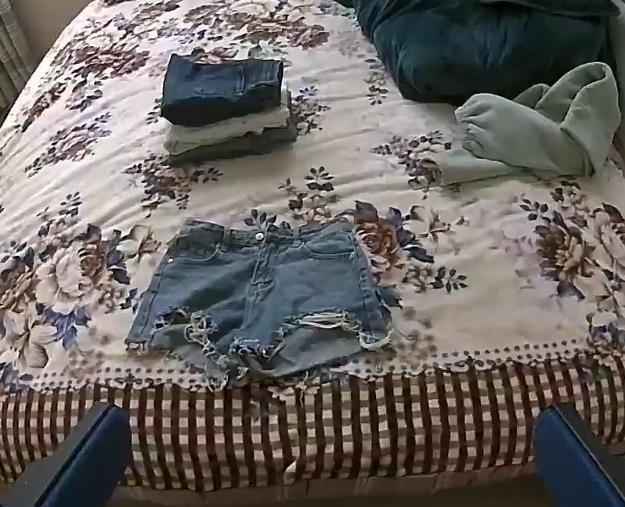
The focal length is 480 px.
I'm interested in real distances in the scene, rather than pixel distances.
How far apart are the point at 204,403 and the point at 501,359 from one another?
54.2 centimetres

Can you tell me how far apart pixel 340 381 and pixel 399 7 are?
42.77 inches

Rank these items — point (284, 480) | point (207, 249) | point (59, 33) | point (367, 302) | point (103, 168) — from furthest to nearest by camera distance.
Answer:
point (59, 33)
point (103, 168)
point (207, 249)
point (367, 302)
point (284, 480)

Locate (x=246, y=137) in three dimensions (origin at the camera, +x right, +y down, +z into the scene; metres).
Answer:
(-0.163, -0.285, 1.149)

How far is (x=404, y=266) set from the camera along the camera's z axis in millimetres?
955

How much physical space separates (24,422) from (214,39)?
52.15 inches

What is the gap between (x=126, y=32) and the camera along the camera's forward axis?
164.1cm

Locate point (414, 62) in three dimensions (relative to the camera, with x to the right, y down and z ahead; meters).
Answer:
(0.272, -0.515, 1.205)

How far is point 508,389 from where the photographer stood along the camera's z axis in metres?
0.787

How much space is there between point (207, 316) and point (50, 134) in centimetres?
88.2

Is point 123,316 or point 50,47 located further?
point 50,47

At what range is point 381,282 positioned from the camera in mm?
933

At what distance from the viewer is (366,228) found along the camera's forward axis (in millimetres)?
1015

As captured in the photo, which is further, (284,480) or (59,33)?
(59,33)

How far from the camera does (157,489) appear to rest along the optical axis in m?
0.753

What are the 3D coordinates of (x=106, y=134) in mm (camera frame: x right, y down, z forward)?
(-588, -343, 1259)

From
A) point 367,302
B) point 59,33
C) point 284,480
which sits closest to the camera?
point 284,480

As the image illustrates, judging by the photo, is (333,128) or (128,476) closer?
(128,476)

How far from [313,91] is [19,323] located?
983 mm

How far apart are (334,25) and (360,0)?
131mm

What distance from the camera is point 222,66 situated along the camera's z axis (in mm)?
1166

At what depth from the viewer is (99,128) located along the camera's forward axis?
1.281 metres

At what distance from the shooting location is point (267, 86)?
1.095 m
